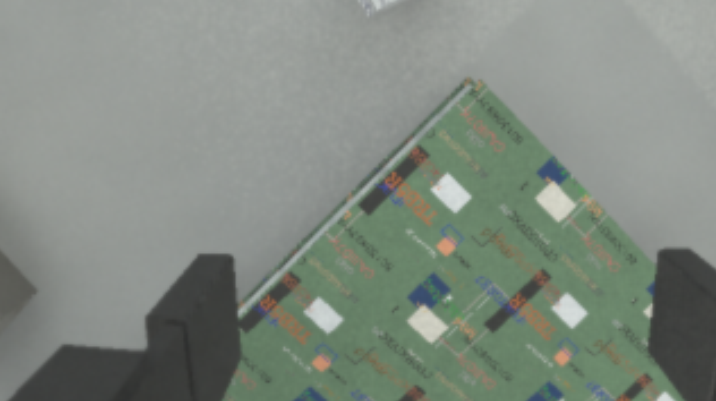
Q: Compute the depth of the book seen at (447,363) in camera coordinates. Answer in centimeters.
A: Around 20.4 cm.
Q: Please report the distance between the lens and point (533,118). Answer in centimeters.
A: It's roughly 21.4 cm from the lens.
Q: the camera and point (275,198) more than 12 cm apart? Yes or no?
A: yes
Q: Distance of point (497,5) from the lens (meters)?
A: That's 0.207 m.
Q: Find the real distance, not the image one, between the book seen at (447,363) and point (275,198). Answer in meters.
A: Around 0.073 m.
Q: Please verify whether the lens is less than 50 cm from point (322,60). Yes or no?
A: yes
